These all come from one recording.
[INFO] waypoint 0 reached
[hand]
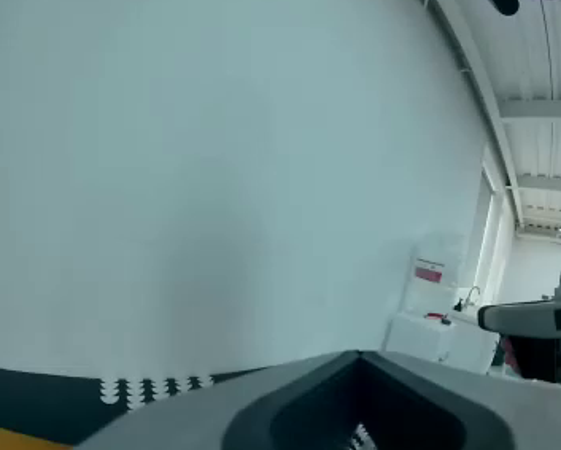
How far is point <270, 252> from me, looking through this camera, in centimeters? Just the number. 76
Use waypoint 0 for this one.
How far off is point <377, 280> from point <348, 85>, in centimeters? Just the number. 87
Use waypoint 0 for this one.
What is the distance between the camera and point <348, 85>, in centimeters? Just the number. 83
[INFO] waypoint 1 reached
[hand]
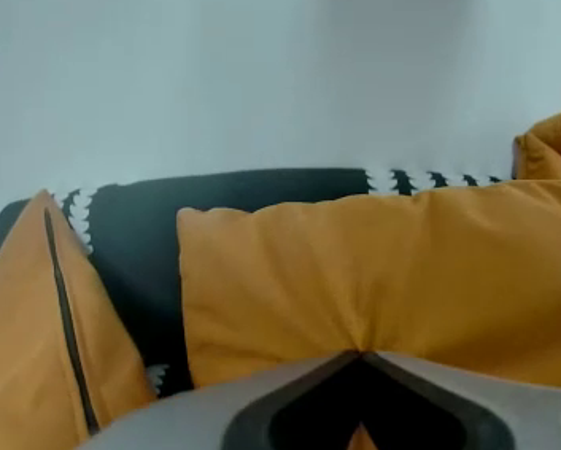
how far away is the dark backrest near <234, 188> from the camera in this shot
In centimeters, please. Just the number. 35
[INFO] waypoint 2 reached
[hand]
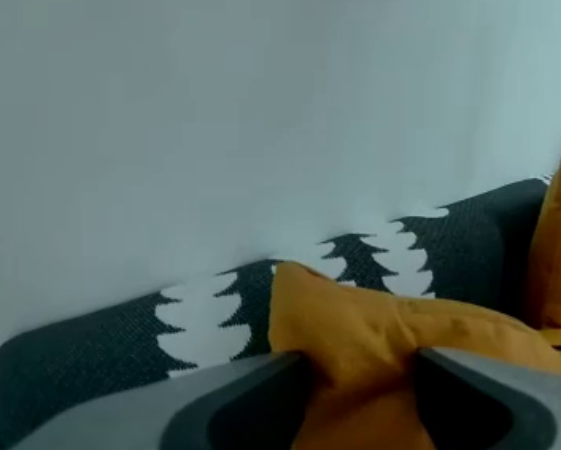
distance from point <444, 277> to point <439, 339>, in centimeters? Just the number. 10
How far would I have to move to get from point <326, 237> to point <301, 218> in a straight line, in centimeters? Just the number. 3
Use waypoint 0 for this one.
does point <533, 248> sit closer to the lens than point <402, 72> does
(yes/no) No
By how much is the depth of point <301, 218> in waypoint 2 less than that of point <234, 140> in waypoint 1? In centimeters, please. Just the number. 19
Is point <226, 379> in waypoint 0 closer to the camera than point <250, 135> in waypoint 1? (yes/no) No
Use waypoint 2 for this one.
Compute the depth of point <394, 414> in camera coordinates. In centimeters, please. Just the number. 7
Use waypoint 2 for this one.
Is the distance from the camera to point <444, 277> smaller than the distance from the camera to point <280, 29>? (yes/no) No
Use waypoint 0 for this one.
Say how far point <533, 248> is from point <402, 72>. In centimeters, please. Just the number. 506
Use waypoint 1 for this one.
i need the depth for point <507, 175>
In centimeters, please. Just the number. 33
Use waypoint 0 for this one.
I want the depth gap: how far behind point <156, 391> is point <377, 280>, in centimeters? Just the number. 48
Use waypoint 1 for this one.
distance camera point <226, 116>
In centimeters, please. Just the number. 33
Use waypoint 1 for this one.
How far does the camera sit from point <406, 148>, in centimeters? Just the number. 33
